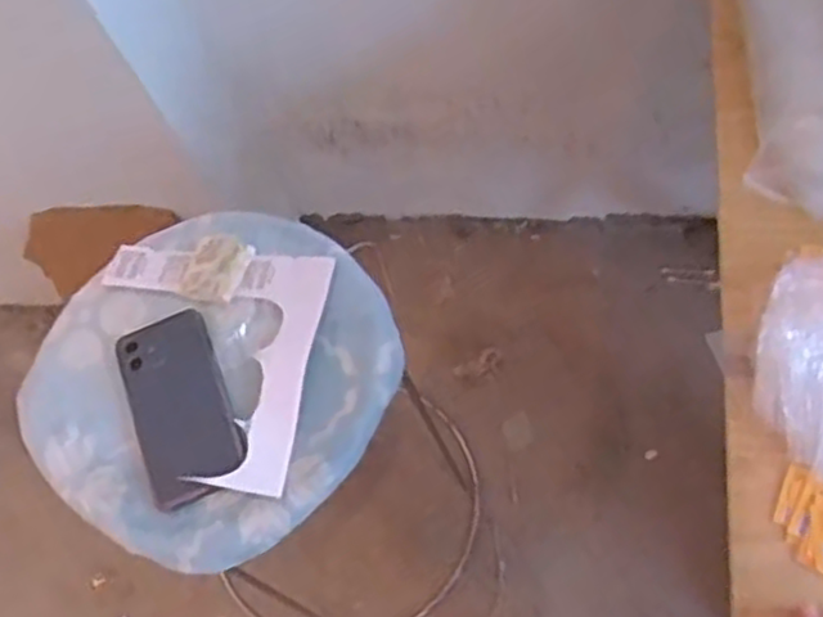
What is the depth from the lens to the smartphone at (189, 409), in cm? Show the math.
Edges: (149, 325), (208, 492)
Physical size across the view ≈ 14.6 cm
Size in the image = √((208 − 149)² + (492 − 325)²) = 177 px
Focal length ≈ 850 px
Distance = focal length × physical size ÷ size in the image = 850 × 14.6 ÷ 177 = 70.1 cm
